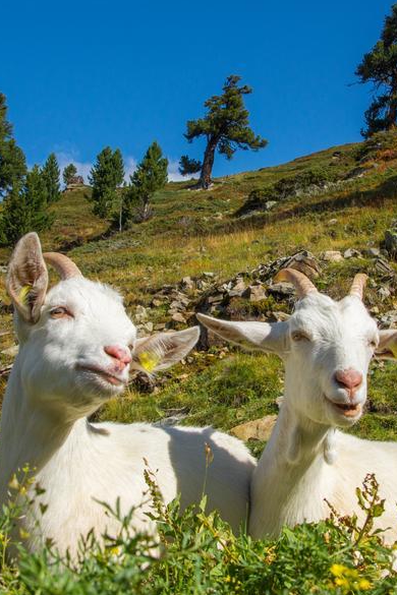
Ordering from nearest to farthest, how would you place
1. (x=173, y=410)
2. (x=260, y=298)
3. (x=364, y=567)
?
(x=364, y=567) → (x=173, y=410) → (x=260, y=298)

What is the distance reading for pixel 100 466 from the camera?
4.08m

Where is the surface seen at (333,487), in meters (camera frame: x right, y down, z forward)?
(1.00, 1.41, 4.51)

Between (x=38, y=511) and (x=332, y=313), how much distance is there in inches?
91.3

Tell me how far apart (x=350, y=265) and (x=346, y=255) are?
3.77ft

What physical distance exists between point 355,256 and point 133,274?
8.11 m

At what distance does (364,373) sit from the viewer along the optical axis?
389cm

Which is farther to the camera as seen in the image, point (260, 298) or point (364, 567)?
point (260, 298)

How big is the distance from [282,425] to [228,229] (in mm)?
24798

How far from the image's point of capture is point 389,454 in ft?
17.0

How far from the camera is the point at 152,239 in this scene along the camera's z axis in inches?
1332

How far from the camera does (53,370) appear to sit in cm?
328

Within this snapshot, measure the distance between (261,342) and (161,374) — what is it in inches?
239

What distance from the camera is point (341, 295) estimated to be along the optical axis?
1143cm

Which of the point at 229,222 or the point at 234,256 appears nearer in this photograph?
the point at 234,256

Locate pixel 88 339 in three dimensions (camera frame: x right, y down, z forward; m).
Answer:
(-0.60, 0.23, 3.30)

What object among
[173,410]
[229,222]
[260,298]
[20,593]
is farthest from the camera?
[229,222]

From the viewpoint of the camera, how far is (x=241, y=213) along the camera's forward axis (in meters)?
41.2

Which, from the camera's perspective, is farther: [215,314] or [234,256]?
[234,256]

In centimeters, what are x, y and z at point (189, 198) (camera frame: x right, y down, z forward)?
(-88, -1006, 6083)

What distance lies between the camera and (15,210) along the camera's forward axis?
48.9m

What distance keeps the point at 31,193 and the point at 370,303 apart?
44.7 metres

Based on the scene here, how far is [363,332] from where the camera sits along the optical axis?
4212 mm
